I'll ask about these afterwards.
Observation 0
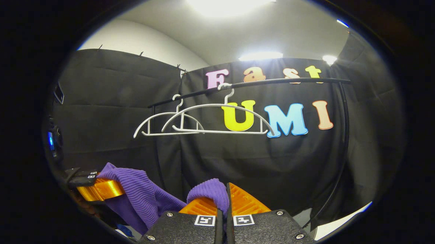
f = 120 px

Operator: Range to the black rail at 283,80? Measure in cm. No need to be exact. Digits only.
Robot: 31
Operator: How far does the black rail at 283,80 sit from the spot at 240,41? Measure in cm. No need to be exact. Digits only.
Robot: 248
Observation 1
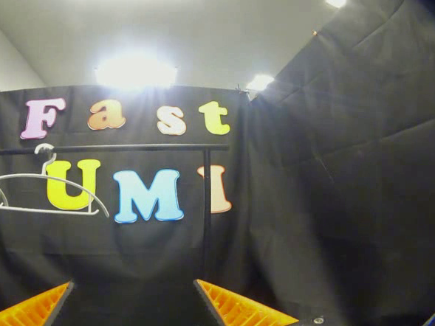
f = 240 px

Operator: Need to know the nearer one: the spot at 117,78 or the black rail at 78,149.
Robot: black rail at 78,149
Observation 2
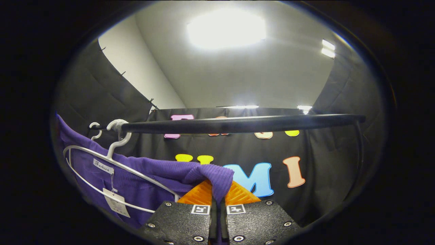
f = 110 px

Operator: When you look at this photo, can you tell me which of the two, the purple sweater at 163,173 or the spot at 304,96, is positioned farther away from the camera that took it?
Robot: spot at 304,96
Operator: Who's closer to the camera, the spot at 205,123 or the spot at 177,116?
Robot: spot at 205,123
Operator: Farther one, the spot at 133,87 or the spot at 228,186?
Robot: spot at 133,87
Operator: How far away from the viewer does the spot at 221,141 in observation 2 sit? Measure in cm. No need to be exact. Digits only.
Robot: 88
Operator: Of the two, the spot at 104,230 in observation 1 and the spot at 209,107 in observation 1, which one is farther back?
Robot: spot at 209,107 in observation 1
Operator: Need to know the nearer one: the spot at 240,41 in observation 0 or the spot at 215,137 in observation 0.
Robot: spot at 215,137 in observation 0
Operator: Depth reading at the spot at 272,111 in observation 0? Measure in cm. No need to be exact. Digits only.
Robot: 94
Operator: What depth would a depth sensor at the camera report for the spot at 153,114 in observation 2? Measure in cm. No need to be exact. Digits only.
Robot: 114
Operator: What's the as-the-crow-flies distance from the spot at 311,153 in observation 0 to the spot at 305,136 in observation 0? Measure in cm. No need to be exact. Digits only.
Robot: 17
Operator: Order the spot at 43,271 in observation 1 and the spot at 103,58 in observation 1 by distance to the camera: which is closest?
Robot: spot at 43,271 in observation 1
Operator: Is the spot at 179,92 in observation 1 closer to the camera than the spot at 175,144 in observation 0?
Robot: no
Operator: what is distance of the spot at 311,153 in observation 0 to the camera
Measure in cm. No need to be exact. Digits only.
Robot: 70
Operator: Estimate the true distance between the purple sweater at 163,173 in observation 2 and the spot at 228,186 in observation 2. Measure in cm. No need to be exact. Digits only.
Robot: 9
